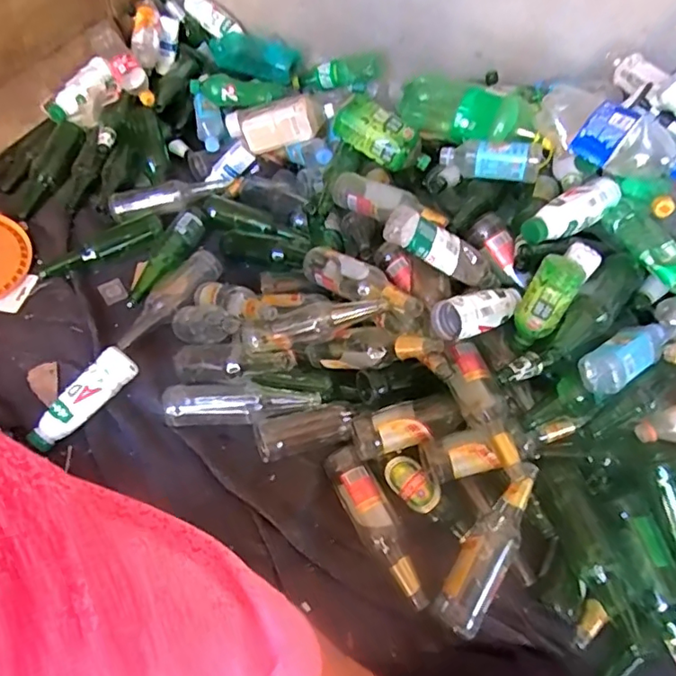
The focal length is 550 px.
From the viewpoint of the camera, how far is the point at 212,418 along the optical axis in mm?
942

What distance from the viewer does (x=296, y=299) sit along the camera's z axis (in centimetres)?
100.2

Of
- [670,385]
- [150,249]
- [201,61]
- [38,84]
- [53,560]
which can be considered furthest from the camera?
[201,61]

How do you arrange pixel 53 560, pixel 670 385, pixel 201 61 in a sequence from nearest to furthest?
pixel 53 560 → pixel 670 385 → pixel 201 61

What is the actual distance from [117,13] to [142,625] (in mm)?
1593

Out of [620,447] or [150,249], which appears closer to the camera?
[620,447]

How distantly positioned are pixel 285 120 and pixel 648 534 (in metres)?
1.02

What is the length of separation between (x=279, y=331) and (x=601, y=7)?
35.11 inches

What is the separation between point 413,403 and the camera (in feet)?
2.95

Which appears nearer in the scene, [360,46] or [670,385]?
[670,385]

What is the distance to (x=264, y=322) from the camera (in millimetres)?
936

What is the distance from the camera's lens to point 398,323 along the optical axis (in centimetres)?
90.6

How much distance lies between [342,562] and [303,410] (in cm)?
24.7

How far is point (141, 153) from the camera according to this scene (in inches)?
52.59

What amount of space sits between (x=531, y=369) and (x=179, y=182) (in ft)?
2.78

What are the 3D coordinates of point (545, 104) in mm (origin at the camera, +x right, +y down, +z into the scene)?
(347, -390, 925)

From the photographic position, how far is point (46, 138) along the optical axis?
1265 mm

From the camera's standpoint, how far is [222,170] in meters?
1.25

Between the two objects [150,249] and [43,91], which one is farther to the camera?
[43,91]

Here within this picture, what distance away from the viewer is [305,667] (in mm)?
249

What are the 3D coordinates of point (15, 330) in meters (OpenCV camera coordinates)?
(-0.617, -0.015, 1.058)

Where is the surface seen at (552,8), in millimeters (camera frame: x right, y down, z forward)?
(456, -701, 1176)

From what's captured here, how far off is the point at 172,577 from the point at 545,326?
0.72 metres
